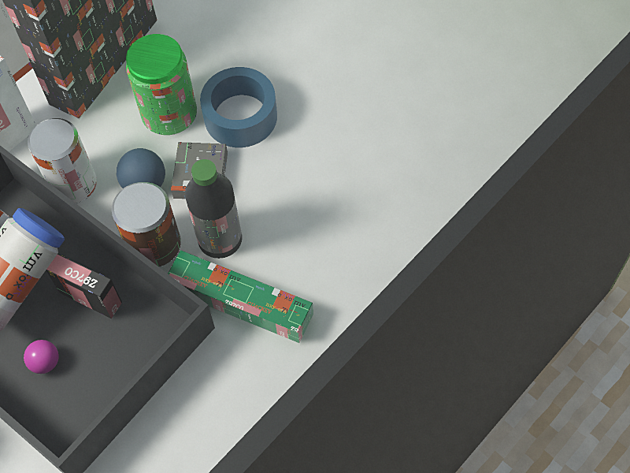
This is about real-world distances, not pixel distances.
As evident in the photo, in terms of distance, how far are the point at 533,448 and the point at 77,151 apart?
1.237 m

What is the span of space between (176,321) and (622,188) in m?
0.650

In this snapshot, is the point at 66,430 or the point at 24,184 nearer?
the point at 66,430

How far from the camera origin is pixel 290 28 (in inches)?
61.72

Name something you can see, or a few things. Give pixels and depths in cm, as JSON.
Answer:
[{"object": "jar", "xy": [24, 258], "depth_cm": 126.0}, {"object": "can", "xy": [62, 158], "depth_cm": 133.4}]

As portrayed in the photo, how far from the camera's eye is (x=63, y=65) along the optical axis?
1.399 m

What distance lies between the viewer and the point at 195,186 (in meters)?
1.262

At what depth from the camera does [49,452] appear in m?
1.198

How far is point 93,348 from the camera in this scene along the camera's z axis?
1.333 m

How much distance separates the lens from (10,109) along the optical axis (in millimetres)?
1422

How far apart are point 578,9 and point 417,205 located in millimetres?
425

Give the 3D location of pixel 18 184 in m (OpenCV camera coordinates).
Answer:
(-0.418, -0.074, 1.450)

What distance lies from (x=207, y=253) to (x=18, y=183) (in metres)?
0.297

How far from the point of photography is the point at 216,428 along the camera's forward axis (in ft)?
4.210

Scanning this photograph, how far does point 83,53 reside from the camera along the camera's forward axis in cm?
143.0

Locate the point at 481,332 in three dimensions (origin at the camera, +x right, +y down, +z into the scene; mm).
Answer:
(205, 118, 1270)

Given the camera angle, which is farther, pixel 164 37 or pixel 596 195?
pixel 164 37

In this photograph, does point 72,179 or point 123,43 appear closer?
point 72,179
